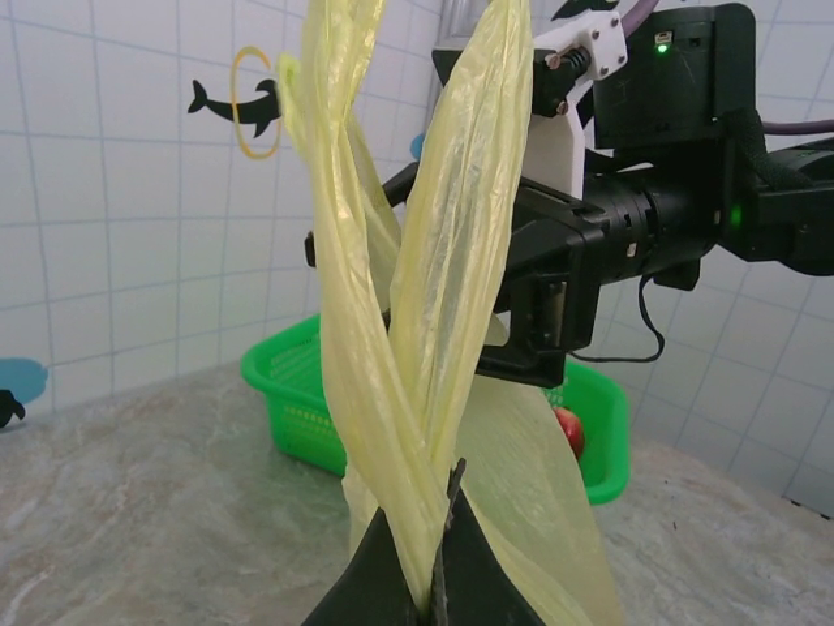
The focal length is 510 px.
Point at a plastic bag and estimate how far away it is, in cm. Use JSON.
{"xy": [398, 385], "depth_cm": 7.8}
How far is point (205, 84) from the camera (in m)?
0.575
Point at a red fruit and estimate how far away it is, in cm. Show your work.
Position in the image: (575, 427)
Opposite edges: (563, 409), (583, 450)
Span in pixels = √((583 − 563)² + (450 − 409)²) = 46 px
Real span ≈ 4.8 cm
Distance = focal length × real span / span in pixels = 510 × 4.8 / 46 = 53.2 cm
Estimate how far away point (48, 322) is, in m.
0.530
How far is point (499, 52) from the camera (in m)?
0.090
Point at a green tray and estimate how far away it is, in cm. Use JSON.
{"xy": [282, 365], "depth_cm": 55.6}
